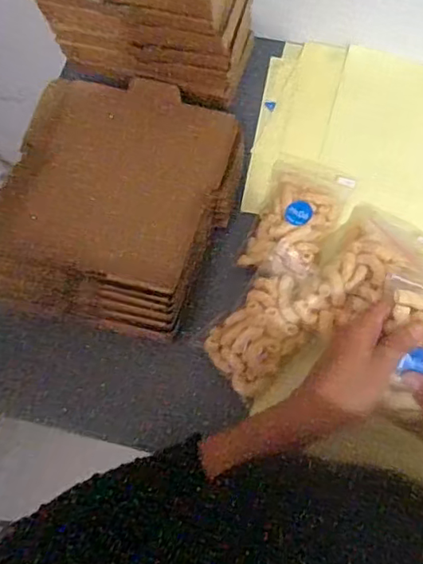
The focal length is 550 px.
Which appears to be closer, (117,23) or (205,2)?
(205,2)

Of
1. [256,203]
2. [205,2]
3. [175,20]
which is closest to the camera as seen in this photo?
[205,2]

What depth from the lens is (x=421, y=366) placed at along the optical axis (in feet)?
1.43

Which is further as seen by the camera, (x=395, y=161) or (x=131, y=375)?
(x=131, y=375)

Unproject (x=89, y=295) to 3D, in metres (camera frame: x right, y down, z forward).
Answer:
(-0.132, 0.010, 0.687)

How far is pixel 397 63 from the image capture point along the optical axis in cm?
61.6

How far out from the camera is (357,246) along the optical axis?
1.737ft

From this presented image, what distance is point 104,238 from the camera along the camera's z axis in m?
0.70

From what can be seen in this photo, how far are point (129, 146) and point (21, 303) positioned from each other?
8.40 inches

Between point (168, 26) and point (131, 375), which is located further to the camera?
point (131, 375)

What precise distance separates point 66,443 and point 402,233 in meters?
0.98

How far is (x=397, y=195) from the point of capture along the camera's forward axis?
589mm

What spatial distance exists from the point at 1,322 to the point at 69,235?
120 millimetres

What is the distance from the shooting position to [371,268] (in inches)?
20.20

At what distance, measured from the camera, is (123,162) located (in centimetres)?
69.1

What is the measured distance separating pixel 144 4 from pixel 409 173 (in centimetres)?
33.1

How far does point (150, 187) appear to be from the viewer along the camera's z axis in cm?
70.8

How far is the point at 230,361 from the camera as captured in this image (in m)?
0.56

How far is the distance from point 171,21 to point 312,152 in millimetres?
206

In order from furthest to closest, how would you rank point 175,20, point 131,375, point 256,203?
point 131,375 → point 256,203 → point 175,20

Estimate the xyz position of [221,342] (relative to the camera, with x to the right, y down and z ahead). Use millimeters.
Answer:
(16, 57, 567)

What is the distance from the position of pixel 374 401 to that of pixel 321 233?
0.20m

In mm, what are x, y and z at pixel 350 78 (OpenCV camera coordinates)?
(169, -247, 627)
